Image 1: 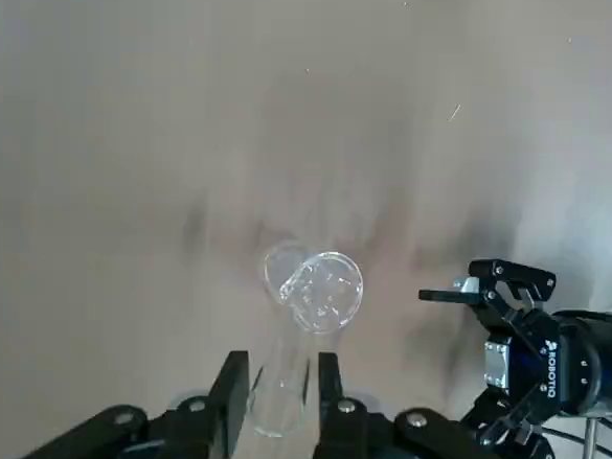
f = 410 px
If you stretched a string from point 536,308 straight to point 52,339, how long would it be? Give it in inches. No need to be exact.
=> Roughly 12 inches.
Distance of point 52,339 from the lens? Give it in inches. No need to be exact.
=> Its depth is about 9 inches.
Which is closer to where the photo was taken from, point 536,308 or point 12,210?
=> Point 12,210, I think.
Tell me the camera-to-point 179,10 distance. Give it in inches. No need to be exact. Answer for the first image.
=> Depth: 9 inches.
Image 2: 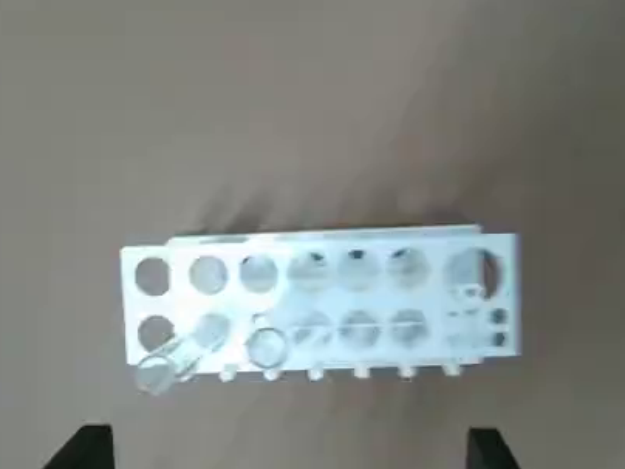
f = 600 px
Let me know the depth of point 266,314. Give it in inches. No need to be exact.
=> I'd estimate 14 inches.
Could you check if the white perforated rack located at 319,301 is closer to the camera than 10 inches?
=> no
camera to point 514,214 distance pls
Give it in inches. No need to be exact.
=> About 17 inches from the camera.
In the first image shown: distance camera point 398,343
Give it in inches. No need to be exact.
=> Somewhere near 13 inches.
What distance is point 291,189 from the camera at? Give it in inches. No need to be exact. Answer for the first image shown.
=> 11 inches.
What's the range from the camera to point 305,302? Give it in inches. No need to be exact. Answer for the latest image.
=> Somewhere near 13 inches.
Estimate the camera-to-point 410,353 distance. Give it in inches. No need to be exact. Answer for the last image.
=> Roughly 13 inches from the viewpoint.
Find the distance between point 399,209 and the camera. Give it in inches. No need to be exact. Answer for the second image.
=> 17 inches, roughly.
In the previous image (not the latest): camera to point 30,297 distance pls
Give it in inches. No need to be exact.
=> Maybe 9 inches.
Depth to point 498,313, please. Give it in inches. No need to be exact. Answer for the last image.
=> Roughly 13 inches from the viewpoint.
